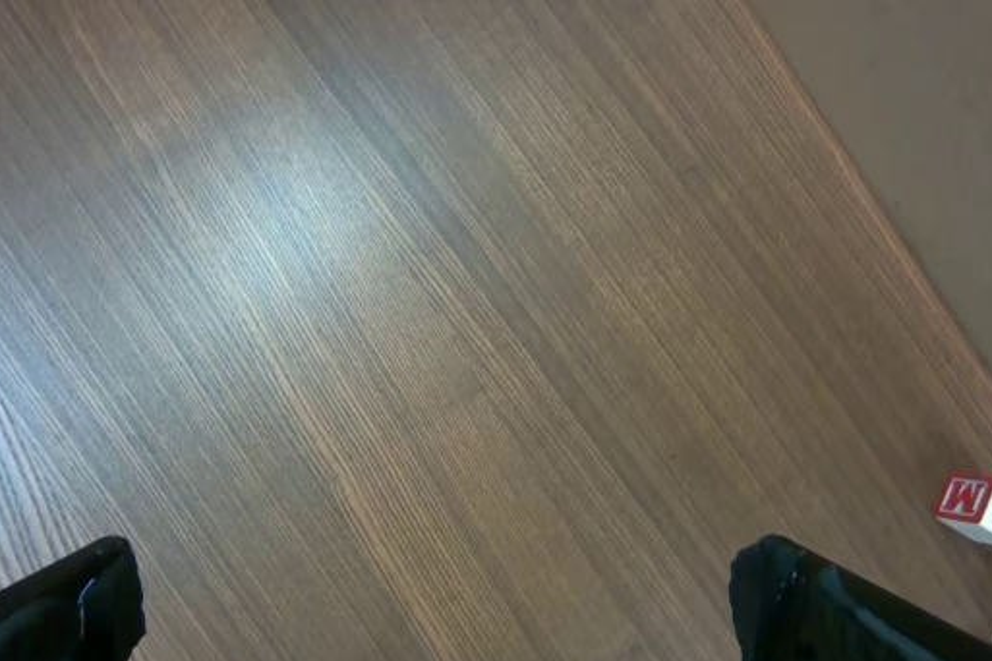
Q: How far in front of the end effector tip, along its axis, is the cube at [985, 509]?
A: Around 20.3 cm
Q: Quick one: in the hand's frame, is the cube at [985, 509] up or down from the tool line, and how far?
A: Down by 16.1 cm
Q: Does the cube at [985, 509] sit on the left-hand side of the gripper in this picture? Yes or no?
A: No
